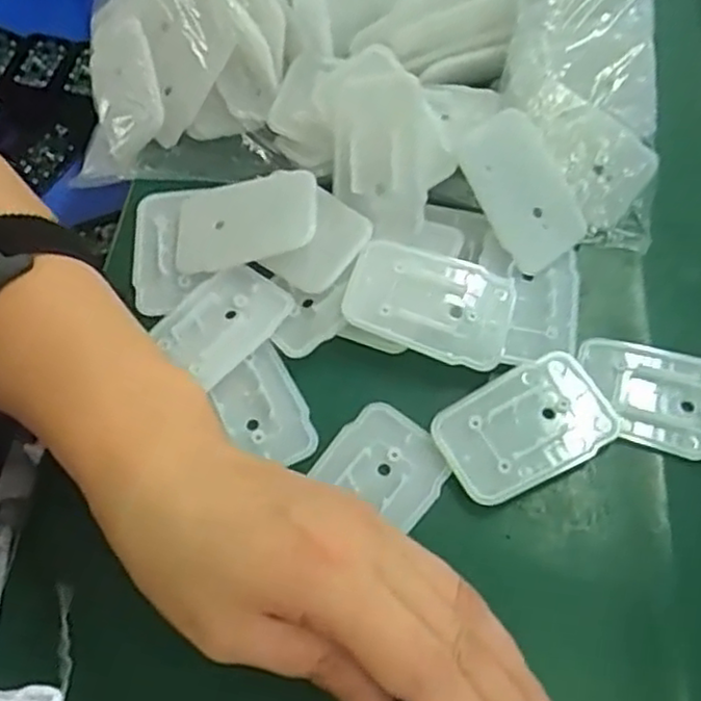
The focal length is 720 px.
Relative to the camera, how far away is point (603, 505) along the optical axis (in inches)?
10.83

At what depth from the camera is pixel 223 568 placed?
0.197 metres

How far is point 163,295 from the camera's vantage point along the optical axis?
0.323 metres

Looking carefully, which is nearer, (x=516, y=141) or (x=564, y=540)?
(x=564, y=540)

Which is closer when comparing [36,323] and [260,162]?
[36,323]

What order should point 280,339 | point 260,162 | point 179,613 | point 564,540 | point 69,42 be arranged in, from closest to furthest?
point 179,613
point 564,540
point 280,339
point 260,162
point 69,42

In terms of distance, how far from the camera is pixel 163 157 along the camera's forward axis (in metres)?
0.363

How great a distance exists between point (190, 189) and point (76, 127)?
0.375m

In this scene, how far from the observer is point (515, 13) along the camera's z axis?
0.309 m

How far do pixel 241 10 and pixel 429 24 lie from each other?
0.085 meters

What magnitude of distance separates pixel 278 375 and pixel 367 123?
0.114 metres

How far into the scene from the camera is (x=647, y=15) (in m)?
0.320

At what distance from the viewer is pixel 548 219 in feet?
1.037

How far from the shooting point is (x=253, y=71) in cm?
34.9

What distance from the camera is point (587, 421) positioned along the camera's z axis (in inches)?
11.14

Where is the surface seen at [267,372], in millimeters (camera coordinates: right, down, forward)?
(-35, 9, 302)

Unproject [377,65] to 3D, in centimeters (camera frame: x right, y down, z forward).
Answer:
(1.1, -12.3, 30.9)

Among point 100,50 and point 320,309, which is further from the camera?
point 100,50

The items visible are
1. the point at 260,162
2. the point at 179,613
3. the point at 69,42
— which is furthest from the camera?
the point at 69,42

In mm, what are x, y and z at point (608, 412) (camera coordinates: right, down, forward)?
(102, 24, 283)

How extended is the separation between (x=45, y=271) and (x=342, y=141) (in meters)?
0.139

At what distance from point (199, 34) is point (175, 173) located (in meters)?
0.067
